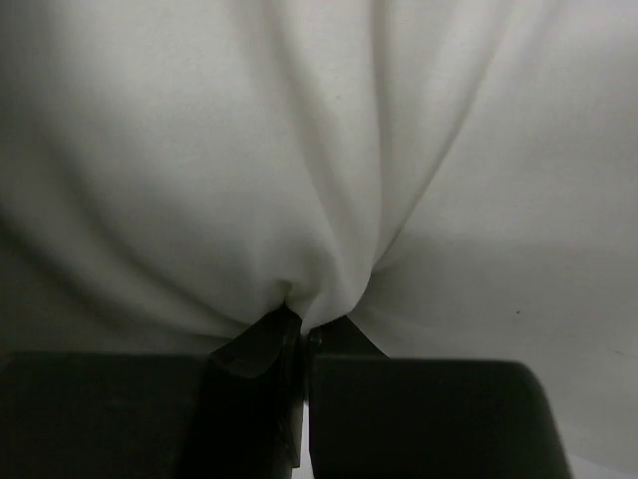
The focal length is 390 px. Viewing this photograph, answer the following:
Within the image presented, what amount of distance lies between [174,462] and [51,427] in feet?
0.03

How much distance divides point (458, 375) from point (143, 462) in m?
0.03

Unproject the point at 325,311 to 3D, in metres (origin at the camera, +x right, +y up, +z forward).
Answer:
(-0.001, -0.020, 0.103)

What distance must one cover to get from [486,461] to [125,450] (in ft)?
0.09

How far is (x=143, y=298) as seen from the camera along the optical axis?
0.13m

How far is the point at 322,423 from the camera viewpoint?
3.1cm

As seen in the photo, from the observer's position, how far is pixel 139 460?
2.9 centimetres

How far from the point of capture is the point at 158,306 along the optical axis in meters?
0.13

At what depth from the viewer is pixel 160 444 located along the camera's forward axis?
2.9 cm

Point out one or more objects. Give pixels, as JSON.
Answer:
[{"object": "pillow", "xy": [319, 150]}]

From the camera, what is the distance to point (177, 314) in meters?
0.13

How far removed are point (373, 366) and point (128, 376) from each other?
0.02 metres

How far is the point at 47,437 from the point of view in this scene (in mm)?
30

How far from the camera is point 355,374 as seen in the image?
3.3 cm

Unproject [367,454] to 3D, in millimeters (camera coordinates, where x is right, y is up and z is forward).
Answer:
(3, -16, 29)
